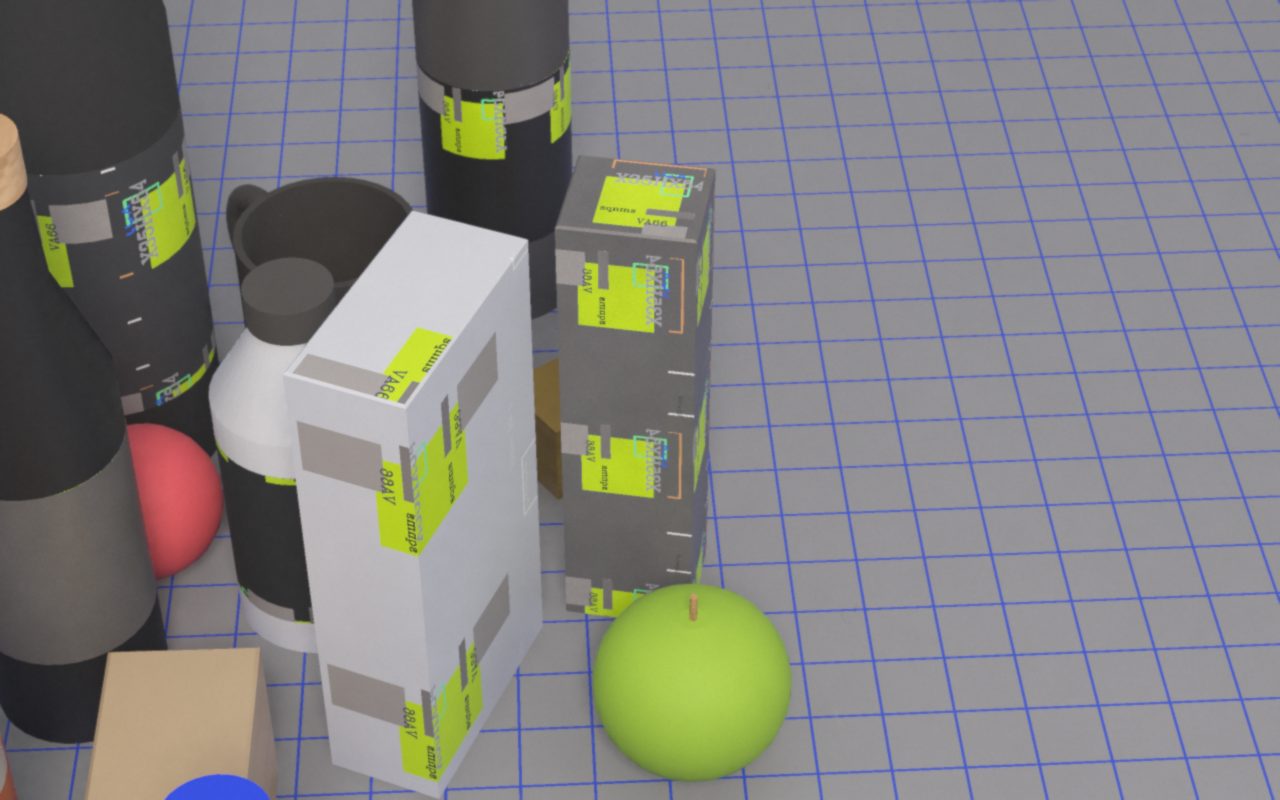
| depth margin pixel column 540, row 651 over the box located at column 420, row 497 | 5.4 in |
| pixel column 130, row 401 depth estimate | 35.5 in |
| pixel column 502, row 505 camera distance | 31.7 in |
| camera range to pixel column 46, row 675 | 32.1 in |
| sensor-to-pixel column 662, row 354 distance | 31.3 in |
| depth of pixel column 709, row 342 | 32.9 in |
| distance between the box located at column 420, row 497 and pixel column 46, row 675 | 6.6 in |
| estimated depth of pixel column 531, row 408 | 31.8 in |
